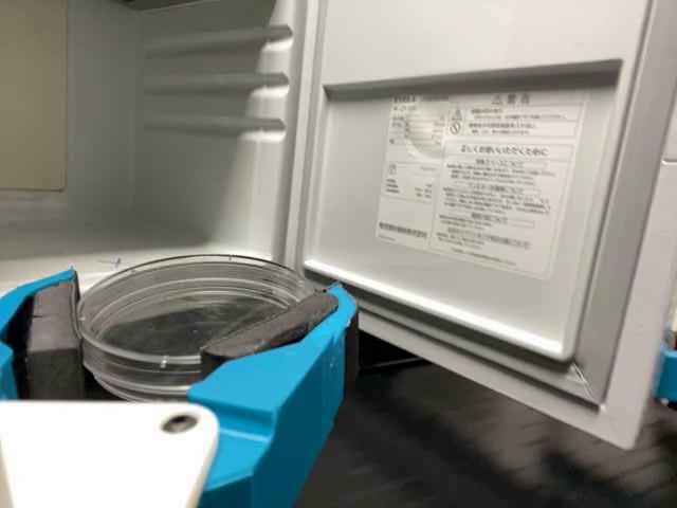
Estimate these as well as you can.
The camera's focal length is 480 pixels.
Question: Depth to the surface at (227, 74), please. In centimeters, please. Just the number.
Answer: 51

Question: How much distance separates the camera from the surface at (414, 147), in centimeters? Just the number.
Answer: 36

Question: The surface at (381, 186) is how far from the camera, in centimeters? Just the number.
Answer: 39

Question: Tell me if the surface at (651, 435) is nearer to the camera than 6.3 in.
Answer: no

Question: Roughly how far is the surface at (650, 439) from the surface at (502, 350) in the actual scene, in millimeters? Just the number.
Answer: 153

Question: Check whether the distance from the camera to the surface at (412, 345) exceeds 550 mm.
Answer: no

